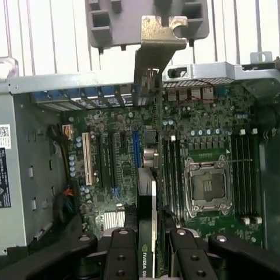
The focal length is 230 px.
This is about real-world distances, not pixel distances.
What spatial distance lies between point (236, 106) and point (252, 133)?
0.174 feet

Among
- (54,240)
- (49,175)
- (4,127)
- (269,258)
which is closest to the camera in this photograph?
(269,258)

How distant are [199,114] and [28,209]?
288 mm

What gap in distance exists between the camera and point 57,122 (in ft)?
1.19

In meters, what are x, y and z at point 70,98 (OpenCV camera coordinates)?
(-0.084, -0.050, 0.277)

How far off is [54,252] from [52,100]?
0.732 ft

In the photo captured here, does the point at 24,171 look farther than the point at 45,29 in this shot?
No

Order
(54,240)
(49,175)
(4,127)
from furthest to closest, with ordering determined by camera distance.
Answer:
(49,175), (54,240), (4,127)

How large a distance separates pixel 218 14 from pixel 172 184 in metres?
0.31

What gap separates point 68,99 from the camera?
27.6cm

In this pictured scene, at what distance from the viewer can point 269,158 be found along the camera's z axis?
0.36 meters

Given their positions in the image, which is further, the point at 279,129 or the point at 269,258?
the point at 279,129

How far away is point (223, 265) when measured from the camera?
0.09m

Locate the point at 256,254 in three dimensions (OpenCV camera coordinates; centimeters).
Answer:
(4.4, 4.3, 8.6)

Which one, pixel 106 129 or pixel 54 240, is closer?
pixel 54 240

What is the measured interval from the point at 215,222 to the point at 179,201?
0.234 feet

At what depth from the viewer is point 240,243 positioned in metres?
0.09

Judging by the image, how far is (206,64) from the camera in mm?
235

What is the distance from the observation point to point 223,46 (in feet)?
1.33

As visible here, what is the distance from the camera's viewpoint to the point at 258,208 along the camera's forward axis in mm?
389

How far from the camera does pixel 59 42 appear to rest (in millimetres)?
400

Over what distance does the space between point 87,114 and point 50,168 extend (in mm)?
111

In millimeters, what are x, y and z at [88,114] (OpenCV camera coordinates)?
(-86, -43, 384)
